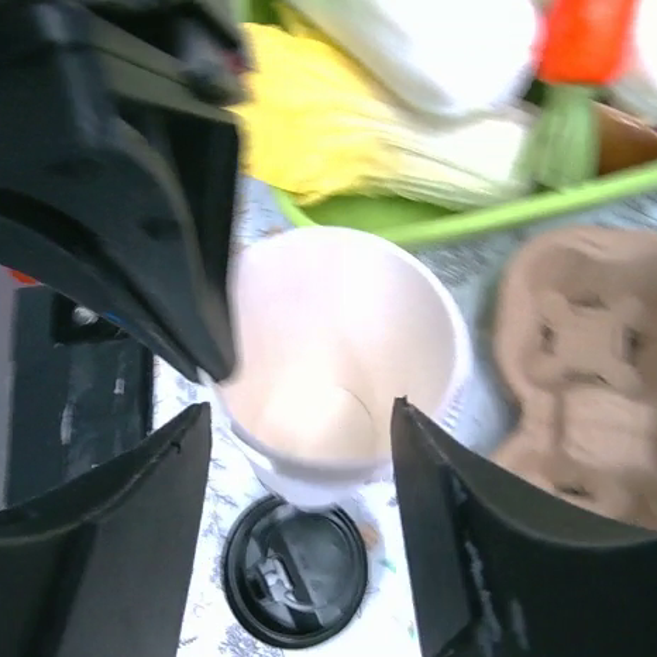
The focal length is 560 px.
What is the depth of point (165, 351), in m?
0.16
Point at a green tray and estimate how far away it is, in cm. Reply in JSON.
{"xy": [351, 212], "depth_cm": 38.4}
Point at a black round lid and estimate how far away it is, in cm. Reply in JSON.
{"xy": [295, 567], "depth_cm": 35.0}
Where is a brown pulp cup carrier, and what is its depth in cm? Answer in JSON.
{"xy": [608, 323], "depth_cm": 31.9}
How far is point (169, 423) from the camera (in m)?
0.13
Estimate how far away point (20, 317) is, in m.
0.47
